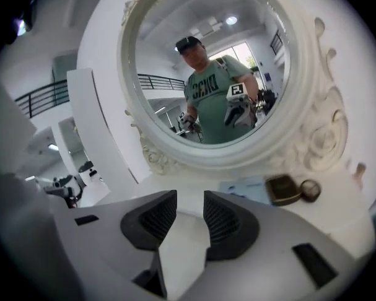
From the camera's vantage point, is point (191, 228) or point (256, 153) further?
point (191, 228)

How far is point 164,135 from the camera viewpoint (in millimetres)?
303

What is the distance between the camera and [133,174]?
0.795 meters

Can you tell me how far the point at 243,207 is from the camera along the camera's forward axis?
0.210ft

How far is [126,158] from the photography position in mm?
721

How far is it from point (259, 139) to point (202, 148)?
148 millimetres

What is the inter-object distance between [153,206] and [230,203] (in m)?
0.067

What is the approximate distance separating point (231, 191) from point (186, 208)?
0.122m

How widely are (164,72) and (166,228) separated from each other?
5.650 metres

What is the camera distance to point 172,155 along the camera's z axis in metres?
0.297

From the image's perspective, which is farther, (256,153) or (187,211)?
(187,211)

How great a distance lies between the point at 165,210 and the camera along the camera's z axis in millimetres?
88

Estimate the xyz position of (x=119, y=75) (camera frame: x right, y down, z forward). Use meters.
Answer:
(-0.271, -0.291, 0.250)

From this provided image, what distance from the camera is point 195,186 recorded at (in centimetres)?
28.1

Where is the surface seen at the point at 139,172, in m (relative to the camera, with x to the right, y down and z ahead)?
(-0.383, 0.173, 0.687)

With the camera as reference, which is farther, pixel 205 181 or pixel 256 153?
pixel 205 181

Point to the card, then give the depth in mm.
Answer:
(248, 189), 189 mm

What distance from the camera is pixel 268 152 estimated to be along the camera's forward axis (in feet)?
0.497
